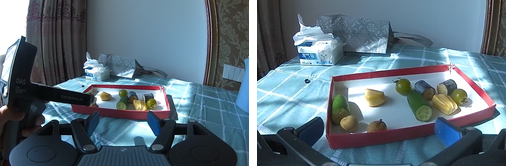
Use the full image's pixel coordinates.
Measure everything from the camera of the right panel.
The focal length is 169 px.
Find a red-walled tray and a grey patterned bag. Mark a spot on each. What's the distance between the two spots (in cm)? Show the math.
Red-walled tray: at (385, 138), depth ≈ 24.2 cm
Grey patterned bag: at (362, 35), depth ≈ 58.9 cm
Offset in the image plane ≈ 25.0 cm
Depth offset = 58.9 − 24.2 = 34.7 cm
Straight-line distance = √(offset in the image plane² + depth offset²) = √(25.0² + 34.7²) = 42.8 cm
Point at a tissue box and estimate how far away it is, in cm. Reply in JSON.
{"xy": [320, 52], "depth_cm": 49.7}
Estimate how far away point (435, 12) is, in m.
0.756
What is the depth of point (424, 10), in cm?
76.9
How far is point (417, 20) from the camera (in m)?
0.800
